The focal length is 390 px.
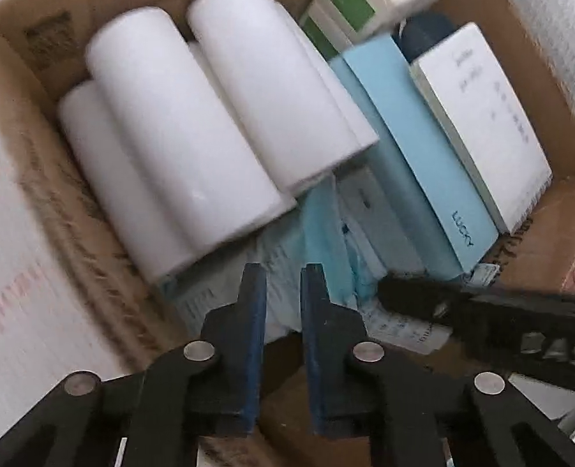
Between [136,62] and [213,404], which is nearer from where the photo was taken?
[213,404]

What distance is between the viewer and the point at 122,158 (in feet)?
0.53

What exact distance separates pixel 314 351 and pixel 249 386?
18mm

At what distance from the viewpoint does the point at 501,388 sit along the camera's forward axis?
70 mm

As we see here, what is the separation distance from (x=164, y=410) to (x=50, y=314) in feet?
0.84

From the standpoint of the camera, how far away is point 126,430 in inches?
2.89

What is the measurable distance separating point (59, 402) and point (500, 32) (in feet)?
1.05

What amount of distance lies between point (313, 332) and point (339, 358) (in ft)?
0.04

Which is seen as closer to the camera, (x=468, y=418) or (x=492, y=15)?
(x=468, y=418)

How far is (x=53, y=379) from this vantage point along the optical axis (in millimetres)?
257

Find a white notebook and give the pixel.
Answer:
(480, 120)

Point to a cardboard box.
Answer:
(85, 222)

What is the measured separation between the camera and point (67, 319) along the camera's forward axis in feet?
0.88

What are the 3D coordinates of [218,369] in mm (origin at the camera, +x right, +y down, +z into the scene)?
(-15, 30, 82)

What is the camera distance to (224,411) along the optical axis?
71mm

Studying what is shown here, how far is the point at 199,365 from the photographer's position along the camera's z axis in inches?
3.11

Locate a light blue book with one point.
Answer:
(417, 159)

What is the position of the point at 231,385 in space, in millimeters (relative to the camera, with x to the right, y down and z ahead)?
(-12, 32, 78)

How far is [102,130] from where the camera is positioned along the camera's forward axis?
159 mm

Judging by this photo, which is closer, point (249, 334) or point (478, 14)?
point (249, 334)
